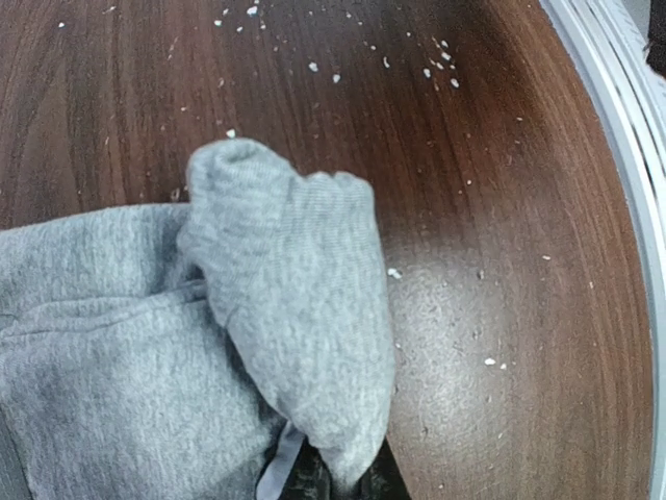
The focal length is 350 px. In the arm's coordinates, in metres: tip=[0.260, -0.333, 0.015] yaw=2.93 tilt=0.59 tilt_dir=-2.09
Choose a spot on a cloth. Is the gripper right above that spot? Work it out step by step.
Cloth: at (282, 313)
Spot straight below the gripper: (345, 442)
Error right in the image ~ -0.019 m
Error up in the image ~ 0.039 m
Image right, in the arm's axes = (cos(yaw), sin(yaw)) = (cos(2.93), sin(2.93)) = (-0.978, 0.210)
Image up, in the arm's axes = (-sin(yaw), cos(yaw)) = (-0.210, -0.978)
Move = error right * image right + error up * image up = -0.019 * (-0.978, 0.210) + 0.039 * (-0.210, -0.978) = (0.010, -0.042) m
Target = tip + move = (0.260, -0.333) + (0.010, -0.042) = (0.270, -0.375) m
Length of the move = sqrt(0.010**2 + (-0.042)**2) = 0.043 m
Lined up (within 0.02 m)? 0.043 >= 0.02, so no
